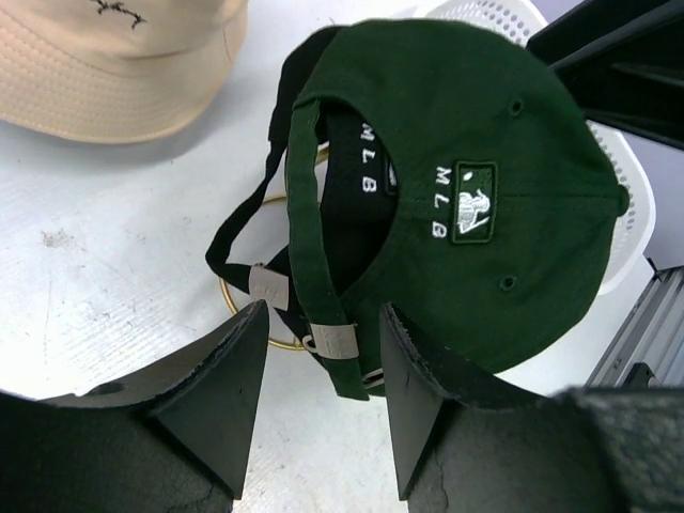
Straight-line distance, the black cap at (363, 160) to the green back strap at (317, 268): 0.04 meters.
As the crow flies, the point at (151, 374) to the point at (236, 480) is 0.04 meters.
Relative to the camera, the green back strap at (317, 268) sits at a depth of 0.16 meters.
From the look of it, the point at (392, 241) is 0.16 meters from the camera.
Going straight from the point at (155, 397) to the point at (392, 241) covers 0.11 meters.
